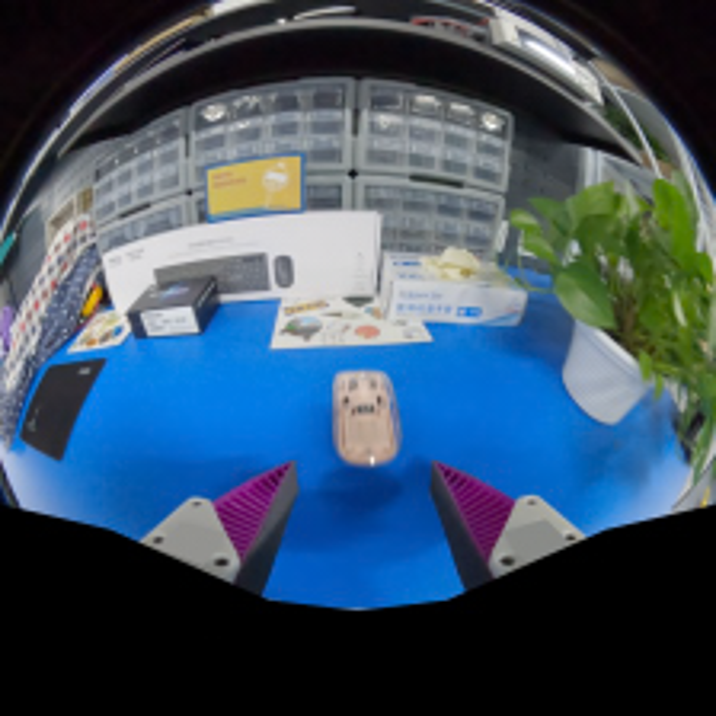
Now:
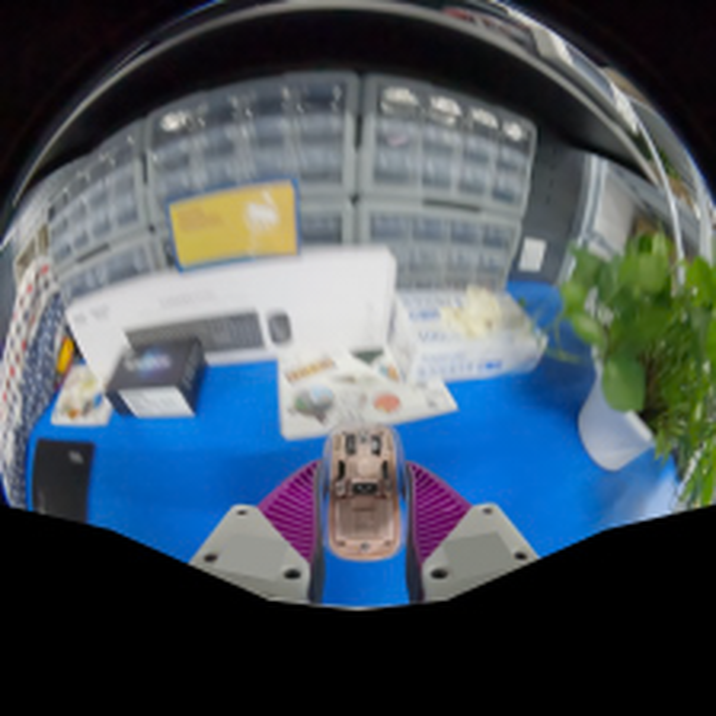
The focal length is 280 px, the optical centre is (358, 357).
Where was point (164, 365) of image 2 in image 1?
[183, 292]
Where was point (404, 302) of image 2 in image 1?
[391, 256]
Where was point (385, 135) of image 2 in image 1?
[377, 124]
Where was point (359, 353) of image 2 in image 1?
[351, 299]
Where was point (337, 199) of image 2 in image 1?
[338, 173]
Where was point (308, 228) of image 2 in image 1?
[314, 195]
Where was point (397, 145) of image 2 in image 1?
[388, 132]
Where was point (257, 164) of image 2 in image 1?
[276, 145]
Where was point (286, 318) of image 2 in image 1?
[289, 261]
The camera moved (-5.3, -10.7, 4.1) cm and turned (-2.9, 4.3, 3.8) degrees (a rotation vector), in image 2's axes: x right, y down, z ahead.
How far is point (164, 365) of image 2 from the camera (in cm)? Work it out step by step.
Same point in image 1: (183, 292)
Lens distortion: too large to triangulate
Depth by eye ≈ 29.1 cm
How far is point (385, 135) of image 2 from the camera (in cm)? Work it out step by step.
Same point in image 1: (377, 124)
Lens distortion: too large to triangulate
Depth by eye ≈ 26.8 cm
